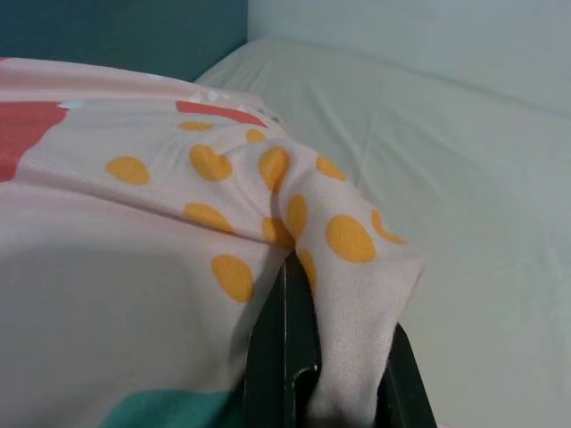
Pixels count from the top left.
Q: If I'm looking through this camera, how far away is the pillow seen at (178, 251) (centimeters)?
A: Roughly 9.7 centimeters.
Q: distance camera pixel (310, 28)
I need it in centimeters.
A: 88.1 centimeters.
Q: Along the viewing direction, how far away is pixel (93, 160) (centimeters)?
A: Depth: 10.5 centimeters.
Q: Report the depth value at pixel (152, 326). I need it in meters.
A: I'd say 0.084 meters.
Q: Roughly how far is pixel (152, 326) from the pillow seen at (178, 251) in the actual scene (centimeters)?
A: Approximately 2.1 centimeters.
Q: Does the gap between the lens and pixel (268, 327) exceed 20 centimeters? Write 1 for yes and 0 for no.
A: 0
